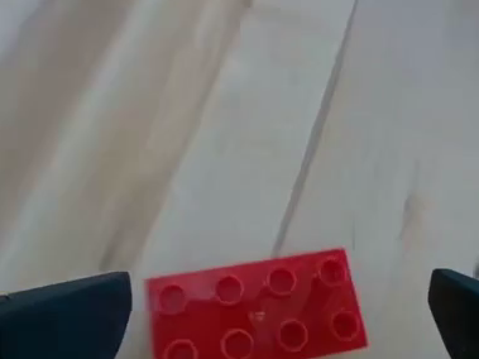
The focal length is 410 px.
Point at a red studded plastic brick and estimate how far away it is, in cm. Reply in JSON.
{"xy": [249, 316], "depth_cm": 12.1}
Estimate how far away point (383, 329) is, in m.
0.143
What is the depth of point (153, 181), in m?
0.149
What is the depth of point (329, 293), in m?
0.124
